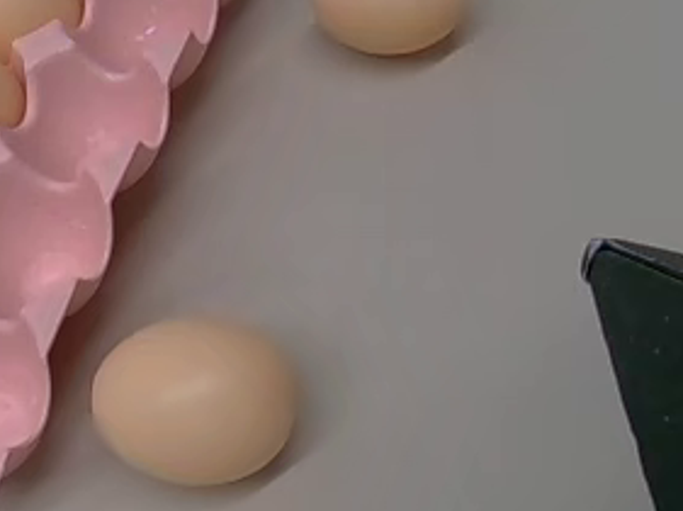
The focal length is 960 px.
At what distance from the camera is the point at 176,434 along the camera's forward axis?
208 mm

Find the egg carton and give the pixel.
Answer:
(42, 198)

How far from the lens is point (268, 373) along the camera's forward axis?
0.701 feet

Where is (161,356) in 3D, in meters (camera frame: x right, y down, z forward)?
(-0.040, 0.022, 0.211)

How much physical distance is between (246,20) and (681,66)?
0.137 metres

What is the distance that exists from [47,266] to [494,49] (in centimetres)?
14.7

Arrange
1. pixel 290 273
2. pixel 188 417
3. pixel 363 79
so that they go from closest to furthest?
pixel 188 417 → pixel 290 273 → pixel 363 79

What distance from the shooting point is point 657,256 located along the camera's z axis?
0.096 metres

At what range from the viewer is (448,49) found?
0.300 meters

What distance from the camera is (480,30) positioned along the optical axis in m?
0.302

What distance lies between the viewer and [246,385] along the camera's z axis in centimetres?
21.0

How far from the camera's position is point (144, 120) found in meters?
0.277

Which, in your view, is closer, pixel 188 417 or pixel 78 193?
pixel 188 417

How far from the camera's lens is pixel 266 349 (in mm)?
218

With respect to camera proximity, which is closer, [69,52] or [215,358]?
[215,358]

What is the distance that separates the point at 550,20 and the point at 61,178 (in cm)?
15.4

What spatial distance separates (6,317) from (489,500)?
128 millimetres

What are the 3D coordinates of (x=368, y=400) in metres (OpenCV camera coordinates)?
(0.006, 0.034, 0.232)
